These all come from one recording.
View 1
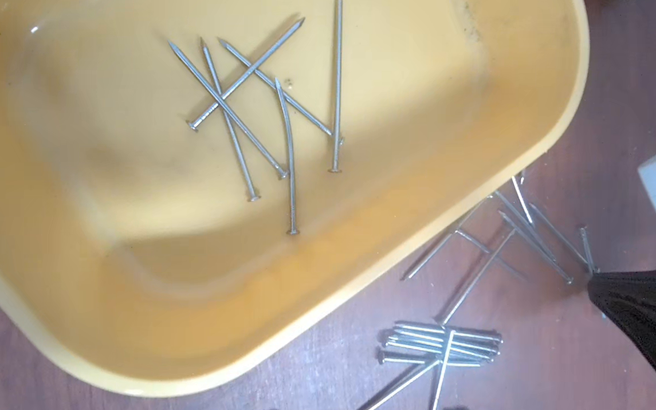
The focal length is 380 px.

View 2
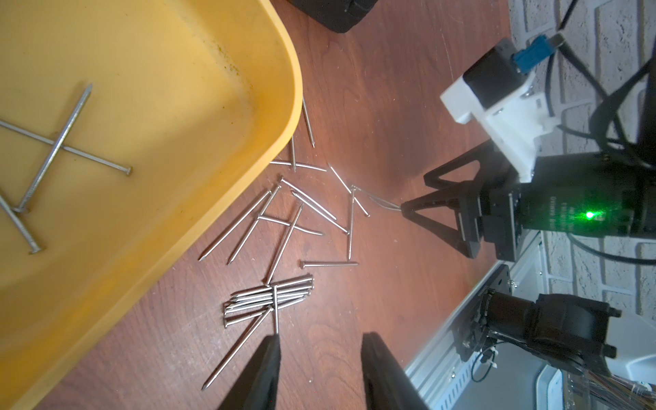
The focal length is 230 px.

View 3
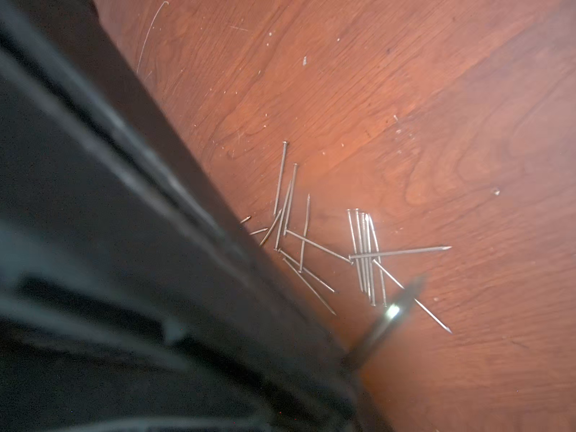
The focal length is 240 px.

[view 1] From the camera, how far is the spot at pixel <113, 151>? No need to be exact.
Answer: approx. 19 centimetres
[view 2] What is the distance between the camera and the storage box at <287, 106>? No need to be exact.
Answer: approx. 14 centimetres
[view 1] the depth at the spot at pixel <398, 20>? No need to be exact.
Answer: approx. 21 centimetres
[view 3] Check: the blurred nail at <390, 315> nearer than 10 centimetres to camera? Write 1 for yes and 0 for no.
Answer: 0
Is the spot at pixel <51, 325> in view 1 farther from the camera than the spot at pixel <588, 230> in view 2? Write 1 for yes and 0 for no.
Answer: 0
